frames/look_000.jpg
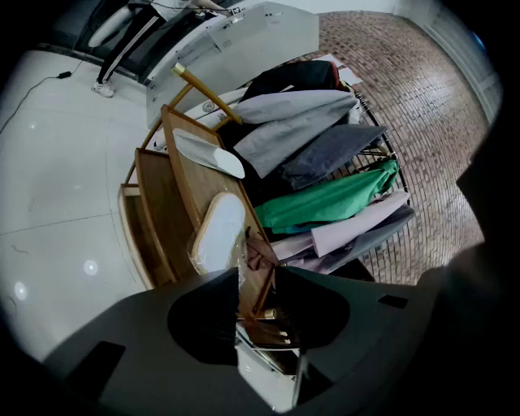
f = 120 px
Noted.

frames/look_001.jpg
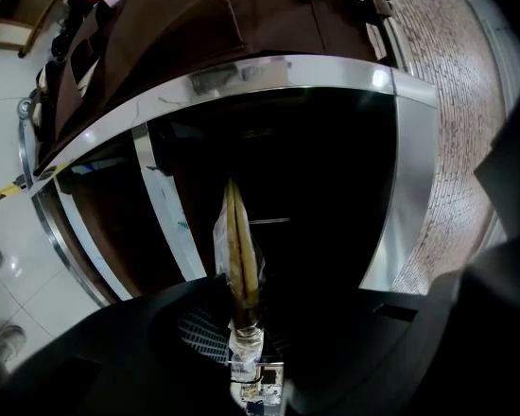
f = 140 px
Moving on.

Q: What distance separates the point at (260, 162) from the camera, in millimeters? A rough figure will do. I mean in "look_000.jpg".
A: 597
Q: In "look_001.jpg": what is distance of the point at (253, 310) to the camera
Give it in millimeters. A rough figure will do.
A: 85
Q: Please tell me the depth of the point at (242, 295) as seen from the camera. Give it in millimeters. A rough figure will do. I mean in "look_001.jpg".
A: 86
